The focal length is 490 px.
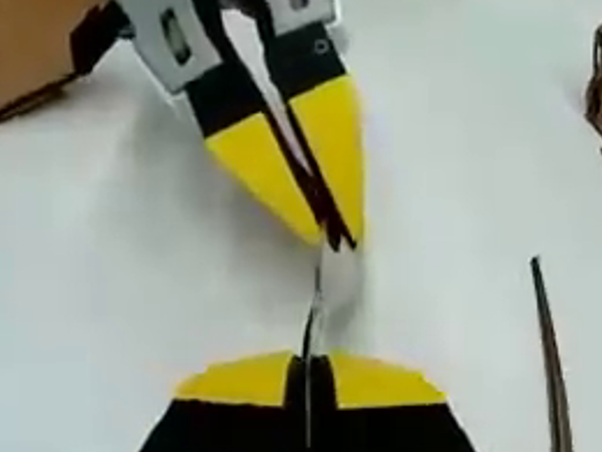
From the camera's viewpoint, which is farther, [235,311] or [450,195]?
[450,195]

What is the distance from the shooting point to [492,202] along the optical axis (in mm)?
205

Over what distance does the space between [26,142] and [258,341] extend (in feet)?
0.688

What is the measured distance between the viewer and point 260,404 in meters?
0.093

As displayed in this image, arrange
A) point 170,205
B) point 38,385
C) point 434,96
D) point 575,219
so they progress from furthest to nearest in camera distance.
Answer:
point 434,96
point 170,205
point 575,219
point 38,385

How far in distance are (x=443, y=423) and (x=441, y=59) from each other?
0.287 meters

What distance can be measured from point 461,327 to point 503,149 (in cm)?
11.4

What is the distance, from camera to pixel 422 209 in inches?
8.08

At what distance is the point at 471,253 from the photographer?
18.4 centimetres

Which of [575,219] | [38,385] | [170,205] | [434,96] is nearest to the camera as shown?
[38,385]

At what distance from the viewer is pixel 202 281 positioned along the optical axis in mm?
185

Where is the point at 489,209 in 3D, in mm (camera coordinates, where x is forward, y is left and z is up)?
(201, -81, 5)

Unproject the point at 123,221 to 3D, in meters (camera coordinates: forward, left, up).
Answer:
(0.212, 0.080, 0.000)

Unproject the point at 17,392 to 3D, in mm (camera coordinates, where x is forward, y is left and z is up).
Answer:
(146, 98, -64)

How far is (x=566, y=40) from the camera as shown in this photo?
332 mm

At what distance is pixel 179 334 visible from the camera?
0.166m

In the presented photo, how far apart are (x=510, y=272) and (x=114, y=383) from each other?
0.147 m

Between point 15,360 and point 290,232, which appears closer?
point 15,360

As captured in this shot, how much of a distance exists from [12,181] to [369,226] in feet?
0.634

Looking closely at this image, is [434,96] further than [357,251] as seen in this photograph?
Yes

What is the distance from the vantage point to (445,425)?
0.085m

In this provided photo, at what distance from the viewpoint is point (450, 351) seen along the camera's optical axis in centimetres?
15.4

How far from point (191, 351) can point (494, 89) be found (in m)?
0.236
